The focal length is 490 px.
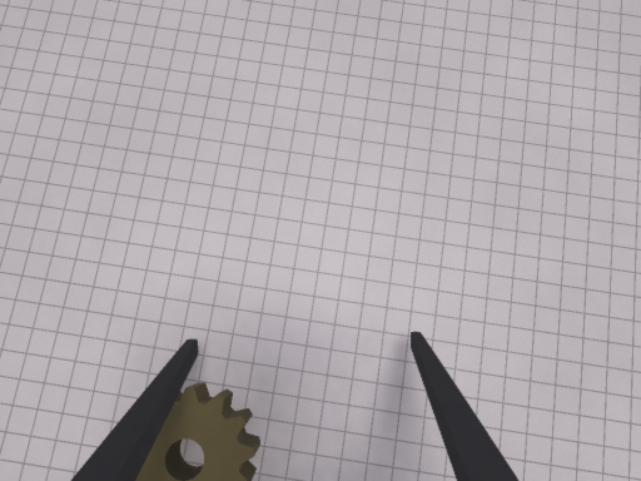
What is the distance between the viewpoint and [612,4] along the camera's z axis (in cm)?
20.1

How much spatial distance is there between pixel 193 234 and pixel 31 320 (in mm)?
65

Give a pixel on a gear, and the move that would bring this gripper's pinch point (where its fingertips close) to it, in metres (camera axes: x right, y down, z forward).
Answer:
(209,432), offset (-0.029, 0.026, -0.010)

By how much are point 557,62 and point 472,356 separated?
122 millimetres

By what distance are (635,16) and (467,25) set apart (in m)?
0.069

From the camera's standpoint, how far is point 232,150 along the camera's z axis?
187mm

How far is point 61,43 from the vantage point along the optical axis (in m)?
0.196

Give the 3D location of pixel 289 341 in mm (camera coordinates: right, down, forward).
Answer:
(-11, 36, 174)

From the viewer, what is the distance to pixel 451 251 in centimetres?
18.0

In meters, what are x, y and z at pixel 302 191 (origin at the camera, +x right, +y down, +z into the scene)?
(-0.007, -0.019, 0.184)

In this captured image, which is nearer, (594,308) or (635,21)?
(594,308)

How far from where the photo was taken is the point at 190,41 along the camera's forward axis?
0.196 meters

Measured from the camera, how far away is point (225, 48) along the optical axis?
0.196m

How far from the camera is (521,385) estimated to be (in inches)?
6.74

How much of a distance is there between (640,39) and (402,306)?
0.147 metres

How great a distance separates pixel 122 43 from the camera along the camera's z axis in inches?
7.72

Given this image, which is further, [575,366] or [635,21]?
[635,21]
